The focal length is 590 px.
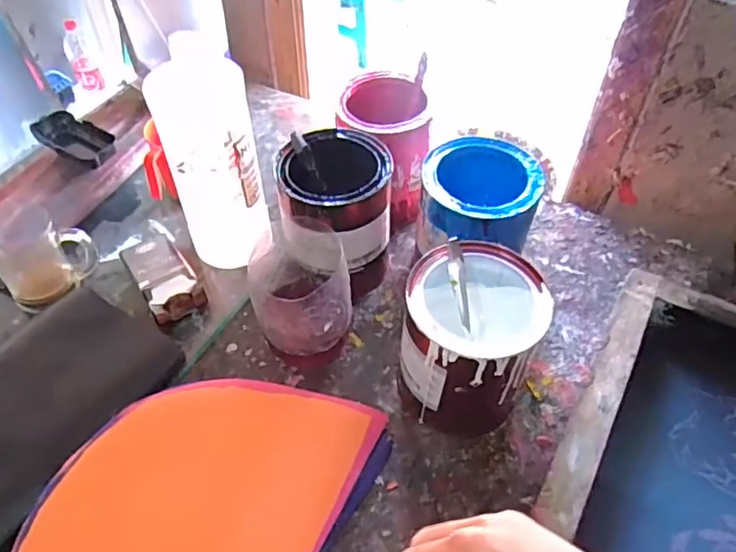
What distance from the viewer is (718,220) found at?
69.9 centimetres

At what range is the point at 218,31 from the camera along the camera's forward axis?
2.504 feet

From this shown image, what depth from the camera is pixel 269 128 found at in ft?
2.633

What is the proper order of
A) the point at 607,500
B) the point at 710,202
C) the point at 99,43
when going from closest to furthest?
1. the point at 607,500
2. the point at 710,202
3. the point at 99,43

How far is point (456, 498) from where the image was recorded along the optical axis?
49.0 centimetres

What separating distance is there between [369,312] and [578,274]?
23.6cm

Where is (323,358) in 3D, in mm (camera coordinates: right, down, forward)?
(-43, 79, 572)

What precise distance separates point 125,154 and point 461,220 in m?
0.445

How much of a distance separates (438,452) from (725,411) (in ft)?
0.855

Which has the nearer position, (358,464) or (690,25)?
(358,464)

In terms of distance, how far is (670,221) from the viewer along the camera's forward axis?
0.734m

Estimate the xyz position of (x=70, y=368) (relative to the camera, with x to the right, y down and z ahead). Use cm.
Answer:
(-26.4, 8.2, 52.4)

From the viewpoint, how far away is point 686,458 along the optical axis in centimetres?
50.3

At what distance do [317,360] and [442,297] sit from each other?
5.94 inches

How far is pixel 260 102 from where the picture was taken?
0.833 m

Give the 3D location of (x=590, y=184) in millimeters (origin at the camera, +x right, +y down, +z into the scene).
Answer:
(288, -119, 767)

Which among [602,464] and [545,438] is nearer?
[602,464]

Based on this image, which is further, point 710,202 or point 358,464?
point 710,202

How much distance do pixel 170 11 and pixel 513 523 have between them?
67.9 centimetres

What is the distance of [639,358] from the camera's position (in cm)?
52.5

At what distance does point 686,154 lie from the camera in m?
0.680

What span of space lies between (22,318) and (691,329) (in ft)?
2.171

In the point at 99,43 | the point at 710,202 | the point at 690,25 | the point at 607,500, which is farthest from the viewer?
the point at 99,43
